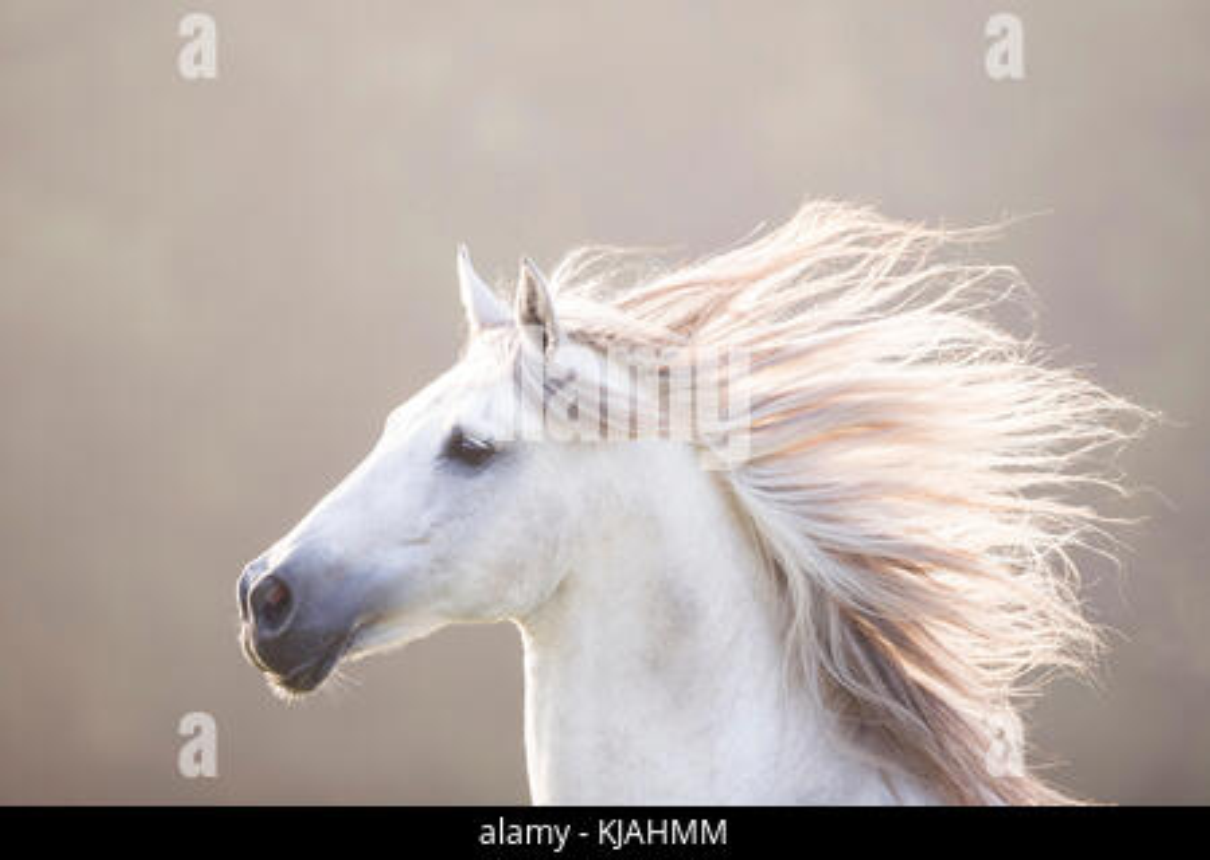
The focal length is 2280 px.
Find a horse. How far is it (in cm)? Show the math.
Position in the image: (730, 517)
Edges: (246, 573), (1117, 485)
Size in pixels = sqrt((1117 - 246)**2 + (573 - 485)**2) = 875 px
Physical size ~ 115.0 cm
Distance from the camera = focal length * physical size / size in pixels = 2280 * 115.0 / 875 = 299.7 cm
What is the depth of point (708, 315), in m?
3.144
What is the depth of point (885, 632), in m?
3.052
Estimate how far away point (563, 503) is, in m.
2.875
